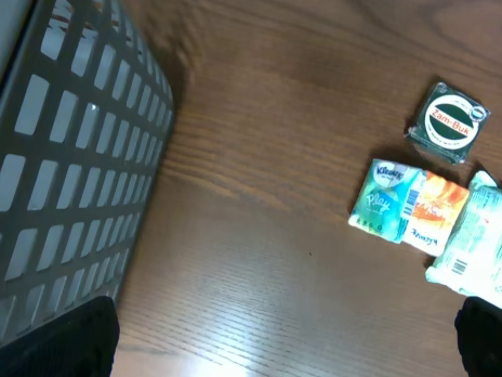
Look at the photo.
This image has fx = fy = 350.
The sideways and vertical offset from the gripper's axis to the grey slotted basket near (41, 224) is 13.3 cm to the left and 2.8 cm down.
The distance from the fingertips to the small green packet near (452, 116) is 33.4 cm.
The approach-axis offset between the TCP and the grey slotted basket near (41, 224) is 9.3 cm.
